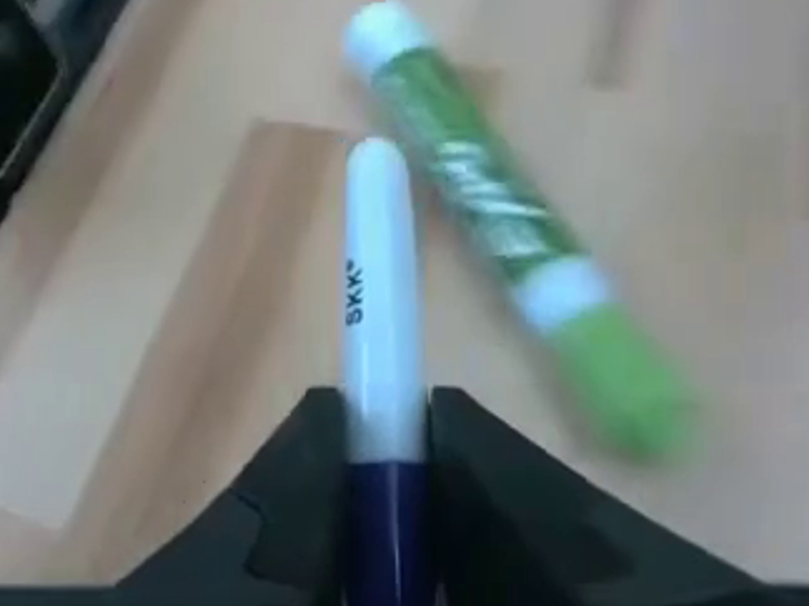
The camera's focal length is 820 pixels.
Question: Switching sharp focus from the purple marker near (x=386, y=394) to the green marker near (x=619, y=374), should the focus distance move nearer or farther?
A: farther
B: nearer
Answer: A

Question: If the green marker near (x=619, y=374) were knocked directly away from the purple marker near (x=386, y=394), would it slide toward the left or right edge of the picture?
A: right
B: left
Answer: A

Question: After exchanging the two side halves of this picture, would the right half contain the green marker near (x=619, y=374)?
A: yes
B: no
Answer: B

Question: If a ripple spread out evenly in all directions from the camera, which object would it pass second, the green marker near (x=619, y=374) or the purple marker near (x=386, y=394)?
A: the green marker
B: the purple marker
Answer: A

